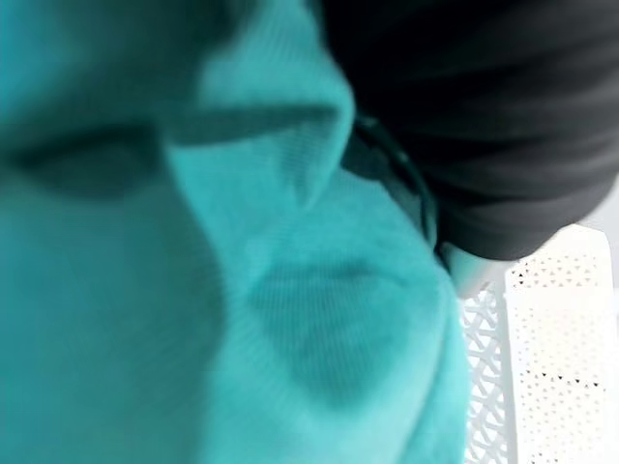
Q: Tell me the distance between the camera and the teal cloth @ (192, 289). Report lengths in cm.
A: Approximately 5.1 cm
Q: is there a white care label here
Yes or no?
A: No
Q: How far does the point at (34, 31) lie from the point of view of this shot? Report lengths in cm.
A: Approximately 4.4 cm
